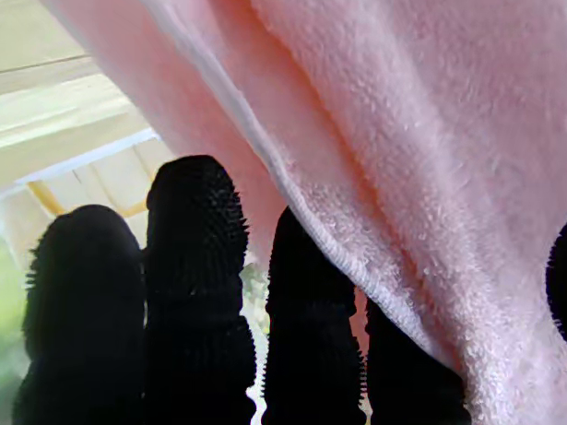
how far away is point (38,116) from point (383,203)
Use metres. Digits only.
0.359
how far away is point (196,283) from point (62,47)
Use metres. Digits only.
0.299
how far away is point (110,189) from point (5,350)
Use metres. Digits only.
0.198
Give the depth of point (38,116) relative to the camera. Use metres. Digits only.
0.389
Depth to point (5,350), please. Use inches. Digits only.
20.2
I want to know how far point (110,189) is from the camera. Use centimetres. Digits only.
59.9
